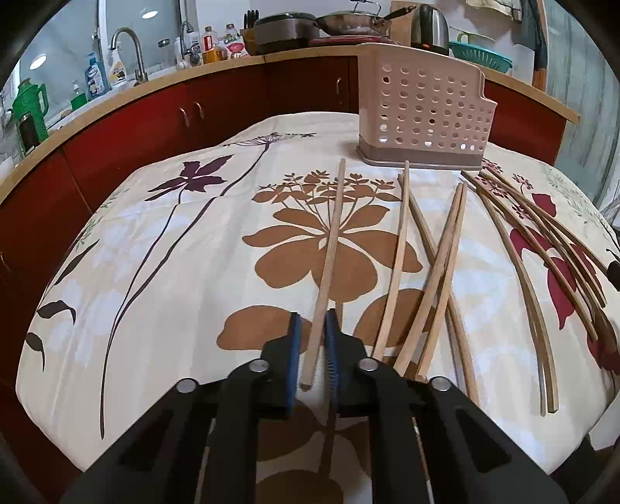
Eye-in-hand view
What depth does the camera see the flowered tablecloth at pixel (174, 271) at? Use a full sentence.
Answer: The camera sees the flowered tablecloth at pixel (174, 271) at a depth of 16.3 cm.
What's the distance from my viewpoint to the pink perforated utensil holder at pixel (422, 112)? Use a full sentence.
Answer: Relative to the camera, the pink perforated utensil holder at pixel (422, 112) sits at a depth of 20.2 cm.
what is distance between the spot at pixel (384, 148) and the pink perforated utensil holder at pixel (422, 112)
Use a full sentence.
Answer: As the crow flies, the spot at pixel (384, 148) to the pink perforated utensil holder at pixel (422, 112) is 6.5 cm.
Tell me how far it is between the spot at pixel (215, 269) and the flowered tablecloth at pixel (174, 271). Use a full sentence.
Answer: In the real scene, the spot at pixel (215, 269) and the flowered tablecloth at pixel (174, 271) are separated by 3.7 cm, point to point.
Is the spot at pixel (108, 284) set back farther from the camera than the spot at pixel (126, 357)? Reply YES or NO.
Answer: YES
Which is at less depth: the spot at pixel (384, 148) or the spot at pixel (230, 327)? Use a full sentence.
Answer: Looking at the spot at pixel (384, 148) and the spot at pixel (230, 327), the camera sits closer to the spot at pixel (230, 327).
